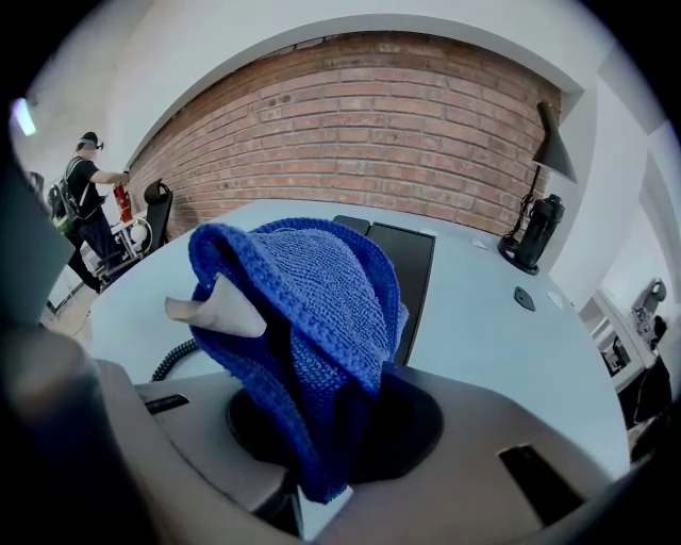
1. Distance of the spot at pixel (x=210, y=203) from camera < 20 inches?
no
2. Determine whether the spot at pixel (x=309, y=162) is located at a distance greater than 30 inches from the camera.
no
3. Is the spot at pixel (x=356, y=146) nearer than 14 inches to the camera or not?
no
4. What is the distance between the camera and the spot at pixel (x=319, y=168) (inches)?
22.9 inches
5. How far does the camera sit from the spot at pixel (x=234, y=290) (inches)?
2.3 inches
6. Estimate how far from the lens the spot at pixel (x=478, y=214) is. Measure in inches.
18.9 inches
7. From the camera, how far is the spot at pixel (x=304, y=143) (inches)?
21.0 inches
